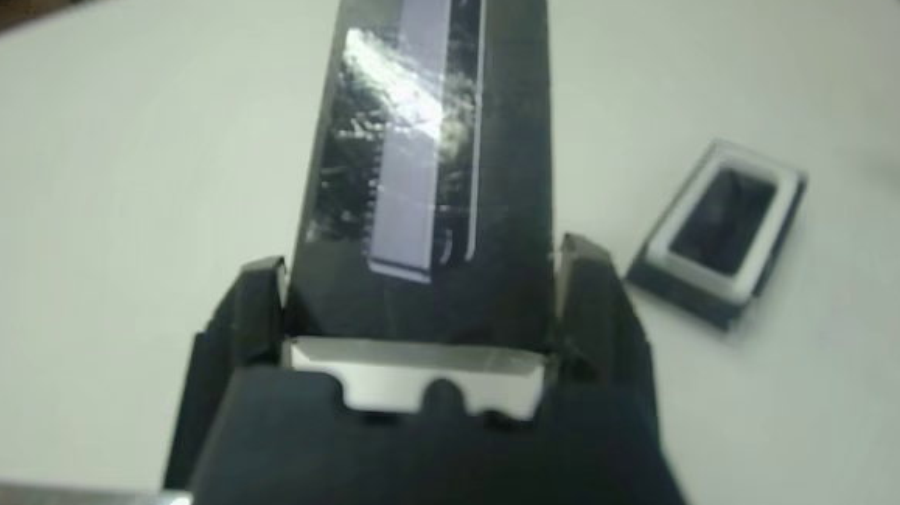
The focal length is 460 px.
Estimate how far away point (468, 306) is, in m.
0.096
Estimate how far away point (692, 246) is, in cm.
22.1
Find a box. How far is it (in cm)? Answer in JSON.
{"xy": [425, 241], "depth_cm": 10.3}
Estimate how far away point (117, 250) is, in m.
0.259
